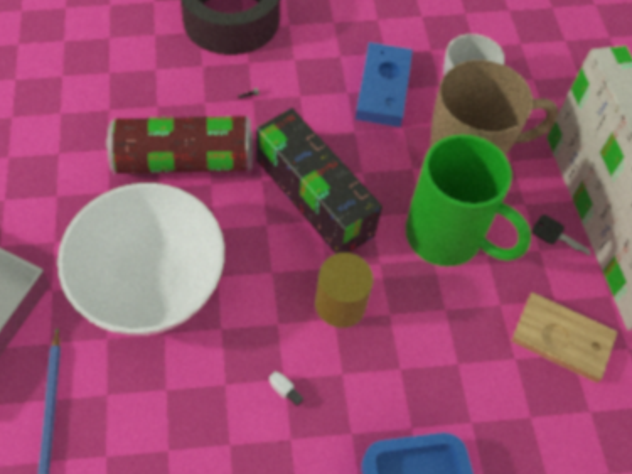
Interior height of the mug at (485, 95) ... 9.0 centimetres
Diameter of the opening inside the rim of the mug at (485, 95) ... 8.0 centimetres
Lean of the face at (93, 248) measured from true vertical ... 40 degrees
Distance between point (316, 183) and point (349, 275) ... 9.2 centimetres
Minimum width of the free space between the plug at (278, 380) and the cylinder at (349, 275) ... 6.3 centimetres
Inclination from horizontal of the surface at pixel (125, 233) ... 41 degrees
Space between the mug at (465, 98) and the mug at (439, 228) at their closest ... 1.8 centimetres
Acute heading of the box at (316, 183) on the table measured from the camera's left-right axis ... 53 degrees
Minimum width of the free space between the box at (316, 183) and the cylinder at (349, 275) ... 2.1 centimetres
